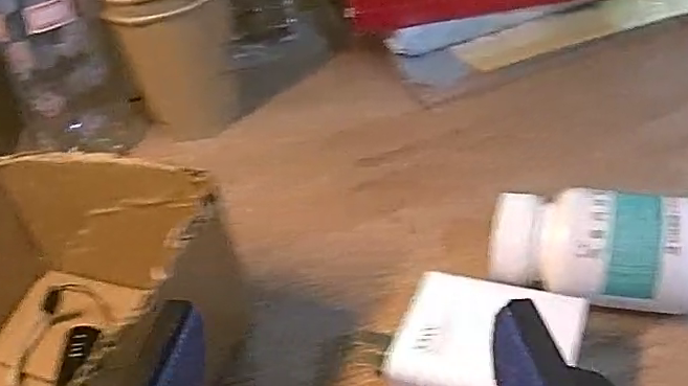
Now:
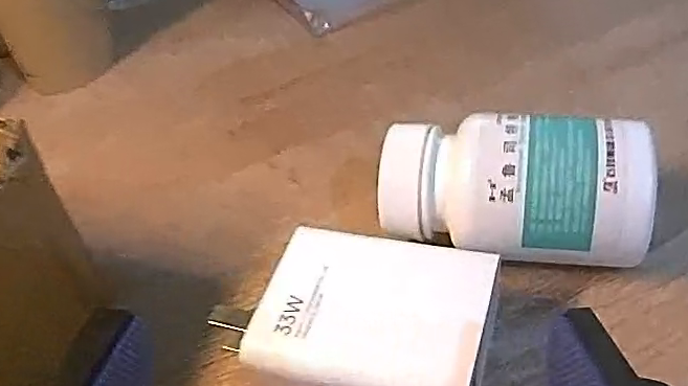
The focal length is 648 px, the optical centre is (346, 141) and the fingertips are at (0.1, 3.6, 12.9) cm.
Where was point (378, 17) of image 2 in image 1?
[479, 94]
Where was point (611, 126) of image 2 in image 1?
[675, 202]
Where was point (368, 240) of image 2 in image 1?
[486, 283]
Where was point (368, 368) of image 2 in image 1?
[487, 380]
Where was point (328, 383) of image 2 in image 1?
out of view
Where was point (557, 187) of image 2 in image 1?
[632, 249]
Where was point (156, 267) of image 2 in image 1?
[297, 296]
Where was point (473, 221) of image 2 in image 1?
[566, 272]
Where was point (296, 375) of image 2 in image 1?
out of view
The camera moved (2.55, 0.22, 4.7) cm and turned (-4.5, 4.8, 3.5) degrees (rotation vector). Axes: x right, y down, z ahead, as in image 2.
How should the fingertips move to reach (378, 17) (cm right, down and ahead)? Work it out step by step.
In image 1: (479, 94)
Lens distortion: small
Corrected for the turn = (479, 94) rotated by (4.5, -4.8, -3.5) degrees = (420, 37)
Parallax in x = 420 - 378 = 42 px
Pixels from centre = 420 - 346 = 74 px
Depth = (focal length * move right - pixels from centre * move ahead) / parallax = (648 * 2.55 - 74 * 4.7) / 42 = (1652.4 - 347.8) / 42 = 1304.6 / 42 = 31.1 cm
Right of the camera = (x - centre x) * depth / focal length = (378 - 346) * 31.1 / 648 = 1.5 cm
Down from the camera = (y - centre y) * depth / focal length = (17 - 141) * 31.1 / 648 = -6.0 cm
From the fingertips = (right, down, depth) - fingertips = (1.5, -6.0, 31.1) - (0.1, 3.6, 12.9) = (1.4, -9.6, 18.2) cm
Between the fingers? no
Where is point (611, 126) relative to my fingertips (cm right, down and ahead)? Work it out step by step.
In image 1: (675, 202)
Lens distortion: too large to triangulate
Depth by eye ≈ 16.7 cm
Right of the camera ≈ 7.2 cm
Down from the camera ≈ -0.4 cm
From the fingertips = (right, down, depth) - fingertips = (7.2, -0.4, 16.7) - (0.1, 3.6, 12.9) = (7.1, -4.0, 3.8) cm
Between the fingers? no
